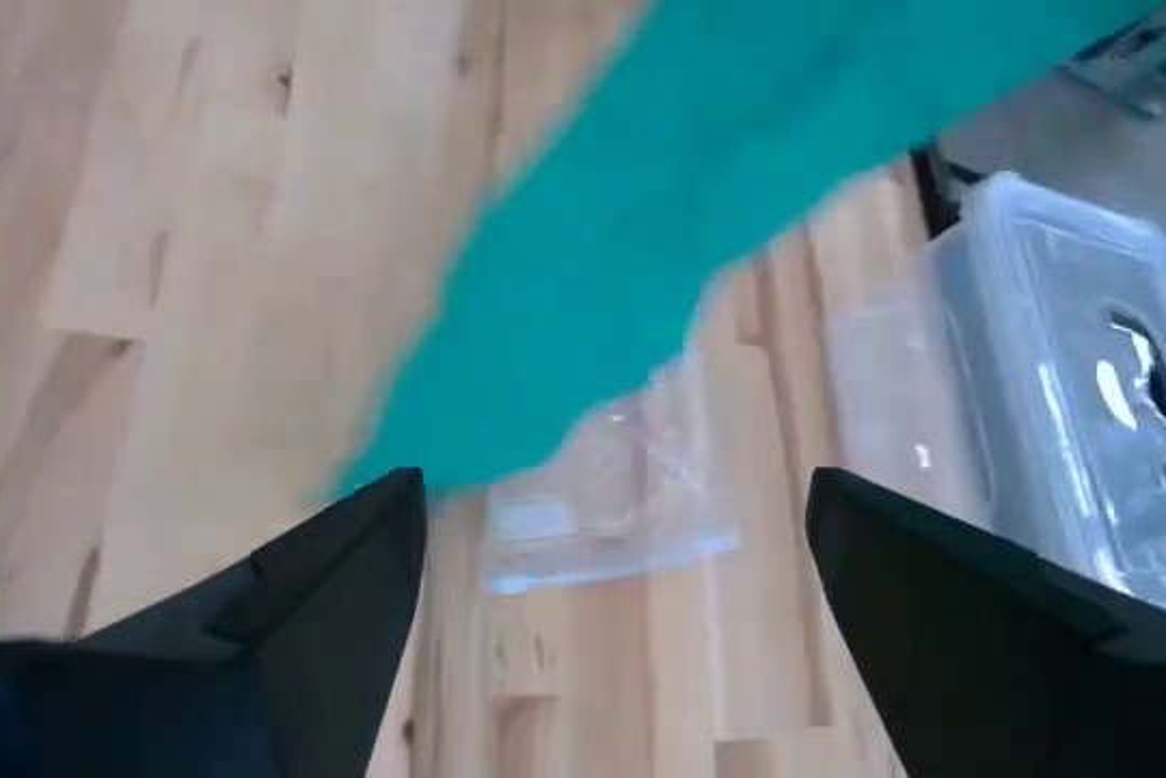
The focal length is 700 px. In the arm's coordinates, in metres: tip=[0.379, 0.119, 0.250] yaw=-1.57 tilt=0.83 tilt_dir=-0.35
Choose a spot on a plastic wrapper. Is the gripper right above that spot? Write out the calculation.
Plastic wrapper: at (612, 515)
Where the gripper would land: (388, 620)
Gap right in the picture ≈ 0.121 m
Gap up in the picture ≈ 0.062 m
Picture right, in the arm's axes = (cos(yaw), sin(yaw)) = (cos(-1.57), sin(-1.57)) = (0.001, -1.000)
Picture up, in the arm's axes = (-sin(yaw), cos(yaw)) = (1.000, 0.001)
Move = gap right × picture right + gap up × picture up = 0.121 × (0.001, -1.000) + 0.062 × (1.000, 0.001) = (0.062, -0.121) m
Goal = tip + move = (0.379, 0.119) + (0.062, -0.121) = (0.441, -0.002) m
Length of the move = √(0.062² + (-0.121)²) = 0.136 m
Lined up (within 0.02 m)? 0.136 ≥ 0.02, so no
